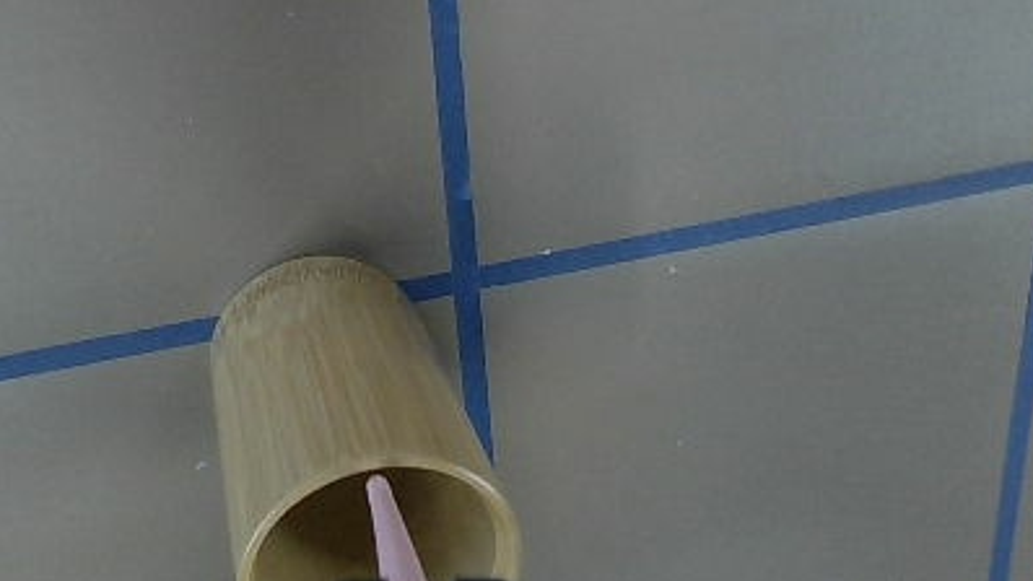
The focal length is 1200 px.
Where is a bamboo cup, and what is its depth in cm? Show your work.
Pixel: (333, 390)
Edge pixels: (228, 508), (455, 401)
Apparent size = √((455 − 228)² + (508 − 401)²) = 251 px
Physical size ≈ 7.6 cm
Distance from the camera = focal length × physical size ÷ apparent size = 1200 × 7.6 ÷ 251 = 36.3 cm
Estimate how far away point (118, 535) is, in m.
0.48
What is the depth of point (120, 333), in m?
0.44
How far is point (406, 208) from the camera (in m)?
0.44
